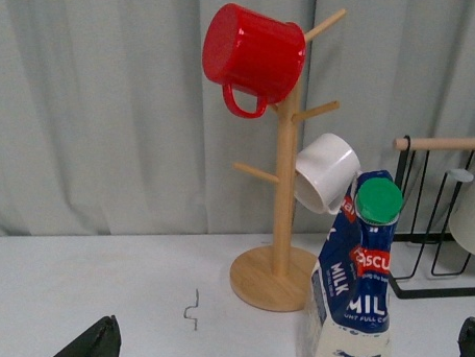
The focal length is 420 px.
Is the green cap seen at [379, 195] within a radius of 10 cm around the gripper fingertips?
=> no
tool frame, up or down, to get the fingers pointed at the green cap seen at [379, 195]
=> down
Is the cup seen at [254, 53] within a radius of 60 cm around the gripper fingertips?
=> yes
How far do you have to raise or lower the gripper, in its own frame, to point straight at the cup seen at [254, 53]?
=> 2.7 cm up
